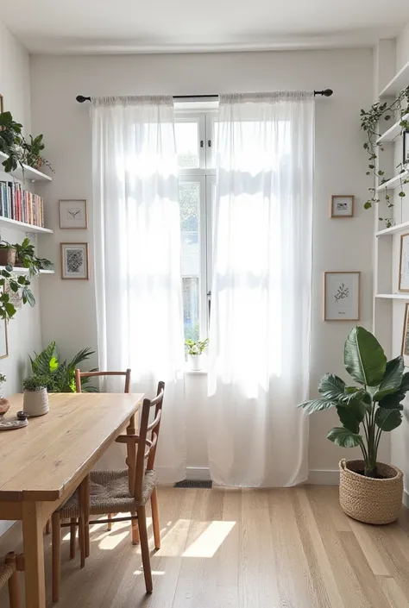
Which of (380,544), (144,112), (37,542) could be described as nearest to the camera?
(37,542)

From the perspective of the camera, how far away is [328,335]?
3.42 m

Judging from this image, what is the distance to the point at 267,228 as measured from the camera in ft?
10.8

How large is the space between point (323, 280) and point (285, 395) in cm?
85

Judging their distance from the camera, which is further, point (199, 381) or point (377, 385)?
point (199, 381)

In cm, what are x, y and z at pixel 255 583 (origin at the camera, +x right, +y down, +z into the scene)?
(24, 133, 229)

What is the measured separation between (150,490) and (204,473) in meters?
1.28

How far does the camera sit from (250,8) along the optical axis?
2836 mm

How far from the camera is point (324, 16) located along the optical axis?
9.70 feet

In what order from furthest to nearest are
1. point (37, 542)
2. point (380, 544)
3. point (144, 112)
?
point (144, 112) > point (380, 544) > point (37, 542)

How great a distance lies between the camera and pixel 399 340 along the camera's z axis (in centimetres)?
321

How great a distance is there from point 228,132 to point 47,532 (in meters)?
2.78

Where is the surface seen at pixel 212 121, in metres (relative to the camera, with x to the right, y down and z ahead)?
(0.06, -1.34, 3.52)

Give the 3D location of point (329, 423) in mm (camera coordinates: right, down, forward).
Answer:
(891, 851, 3441)

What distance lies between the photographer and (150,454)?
244cm

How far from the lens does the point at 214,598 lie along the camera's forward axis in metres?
2.18

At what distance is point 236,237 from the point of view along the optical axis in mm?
3320

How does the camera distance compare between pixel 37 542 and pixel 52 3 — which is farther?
pixel 52 3

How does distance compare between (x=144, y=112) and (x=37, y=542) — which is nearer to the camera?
(x=37, y=542)

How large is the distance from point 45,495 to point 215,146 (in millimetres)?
2717

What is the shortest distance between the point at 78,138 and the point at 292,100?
151 cm

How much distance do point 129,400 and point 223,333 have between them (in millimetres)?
926

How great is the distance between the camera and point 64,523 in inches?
95.0
